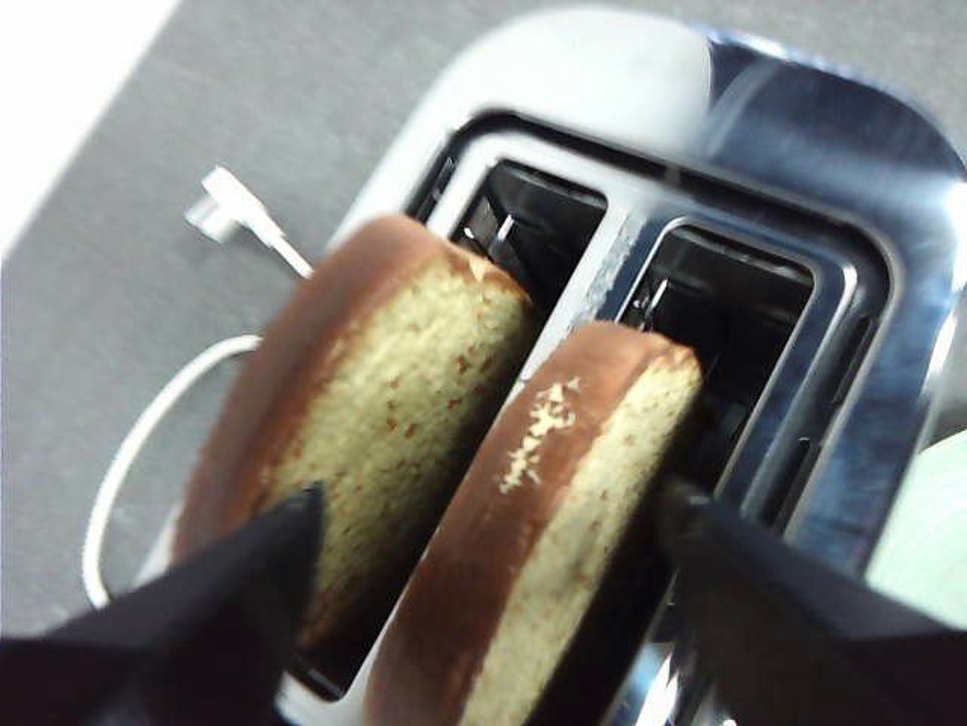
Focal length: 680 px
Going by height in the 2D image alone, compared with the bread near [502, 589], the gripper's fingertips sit higher.
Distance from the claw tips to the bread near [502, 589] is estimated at 21 millimeters.
